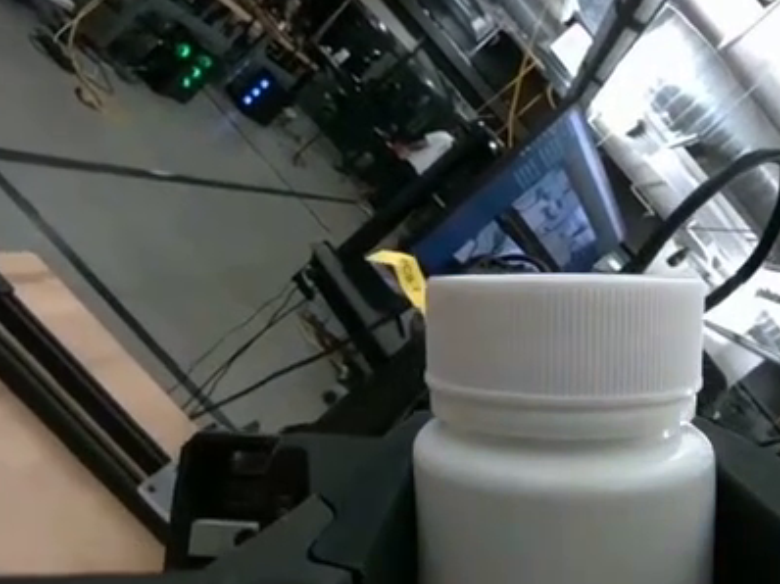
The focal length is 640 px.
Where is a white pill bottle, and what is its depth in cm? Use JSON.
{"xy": [565, 410], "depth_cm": 7.1}
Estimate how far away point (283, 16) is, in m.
4.751
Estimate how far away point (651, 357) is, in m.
0.073
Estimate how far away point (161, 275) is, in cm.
279.0
